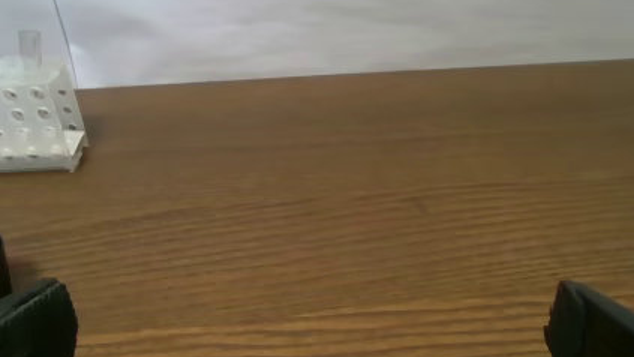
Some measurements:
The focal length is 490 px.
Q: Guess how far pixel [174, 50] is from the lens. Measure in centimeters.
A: 59.4 centimeters
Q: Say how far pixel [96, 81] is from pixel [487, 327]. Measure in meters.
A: 0.527 meters
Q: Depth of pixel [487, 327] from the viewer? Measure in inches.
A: 12.2 inches
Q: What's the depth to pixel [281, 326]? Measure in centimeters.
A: 31.1 centimeters
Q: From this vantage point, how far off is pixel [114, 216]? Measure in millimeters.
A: 399 millimeters
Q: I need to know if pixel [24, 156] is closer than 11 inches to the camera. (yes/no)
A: No
